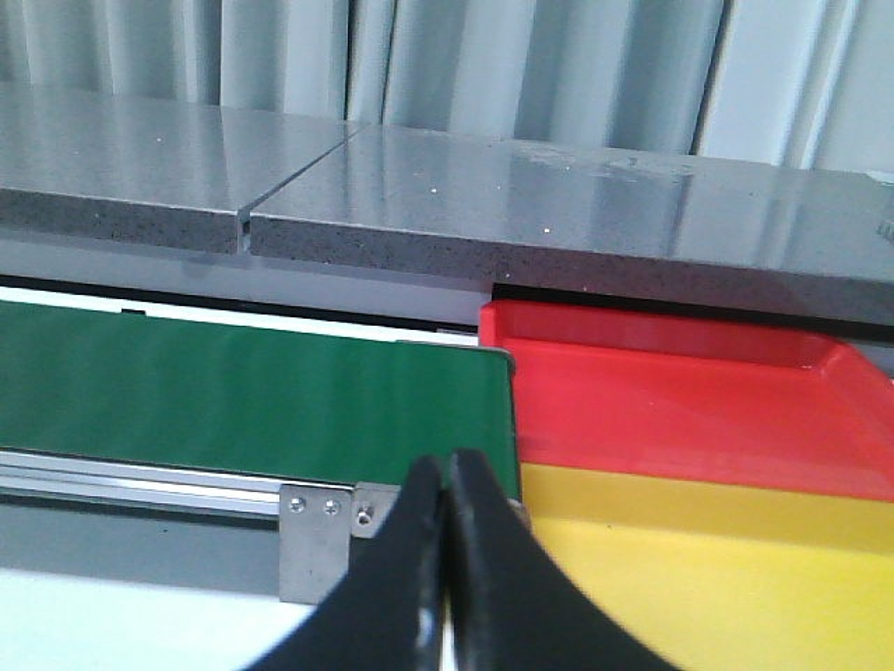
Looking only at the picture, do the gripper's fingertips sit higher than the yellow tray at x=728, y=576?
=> Yes.
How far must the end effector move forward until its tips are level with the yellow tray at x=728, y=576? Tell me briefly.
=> Roughly 20.3 centimetres ahead of the tips.
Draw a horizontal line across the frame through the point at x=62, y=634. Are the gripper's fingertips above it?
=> Yes.
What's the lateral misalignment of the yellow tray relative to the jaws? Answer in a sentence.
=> I'd say 14.8 centimetres to the right.
